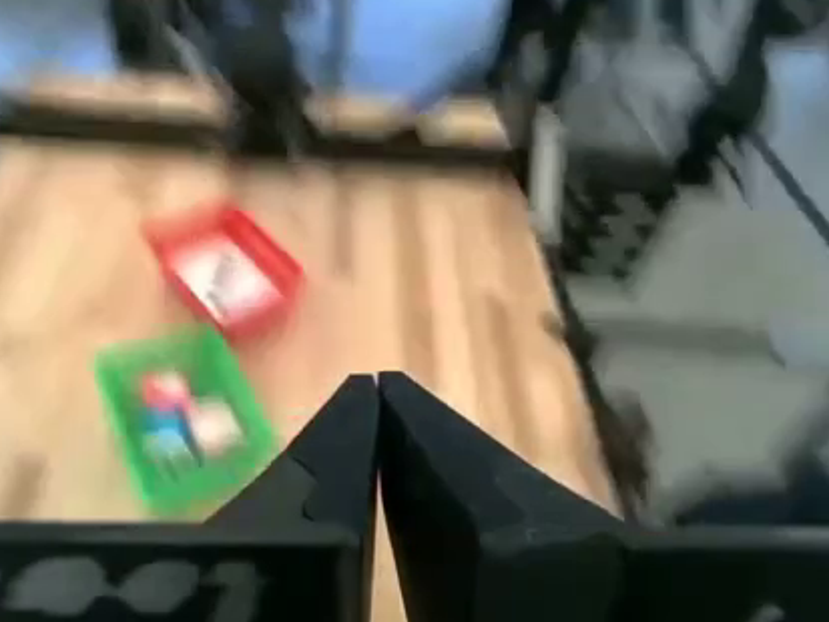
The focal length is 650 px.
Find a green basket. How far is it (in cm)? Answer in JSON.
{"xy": [195, 354], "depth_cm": 61.8}
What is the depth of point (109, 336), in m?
0.659
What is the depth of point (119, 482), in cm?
55.2
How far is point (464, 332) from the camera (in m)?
0.704
